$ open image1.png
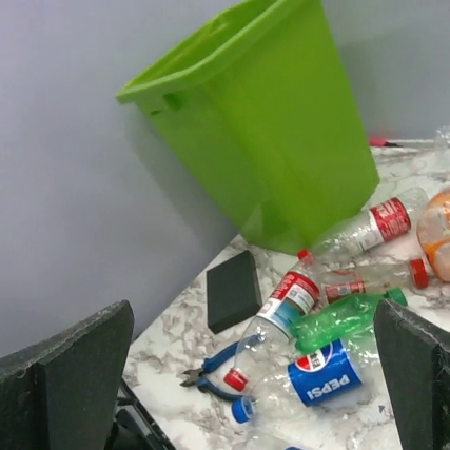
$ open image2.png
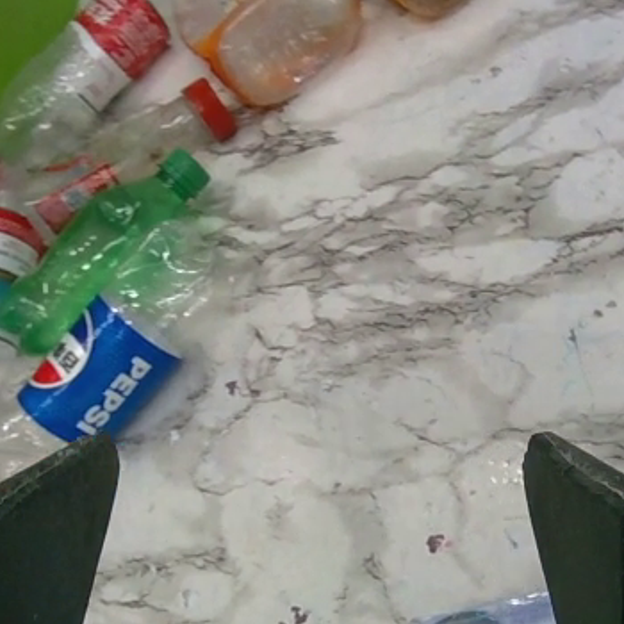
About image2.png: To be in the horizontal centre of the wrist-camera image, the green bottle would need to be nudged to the right.
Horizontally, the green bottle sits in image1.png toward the right.
